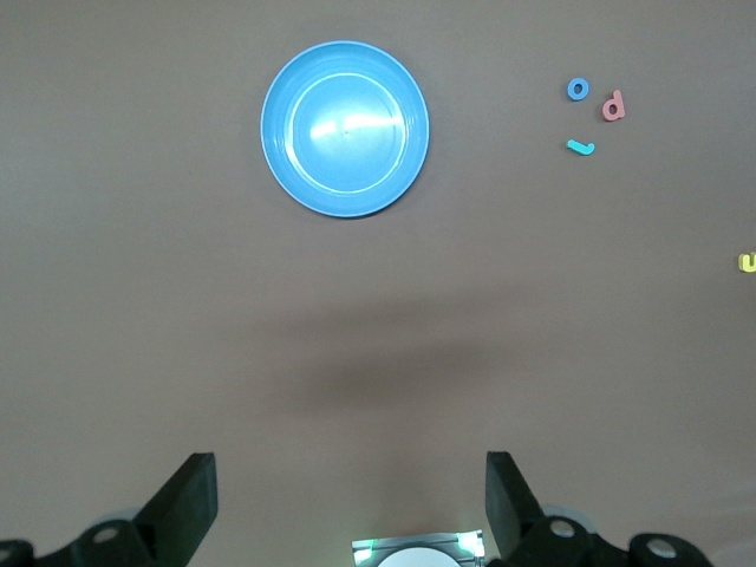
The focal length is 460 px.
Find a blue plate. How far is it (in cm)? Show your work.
Location: (345, 130)
Edges: (344, 41), (344, 216)
Size in pixels = 216 - 41 = 175 px
Actual size: about 19.9 cm
Depth = focal length * actual size / size in pixels = 460 * 19.9 / 175 = 52.3 cm
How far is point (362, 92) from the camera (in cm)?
54.3
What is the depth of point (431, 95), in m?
0.549
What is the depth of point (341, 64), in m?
0.532
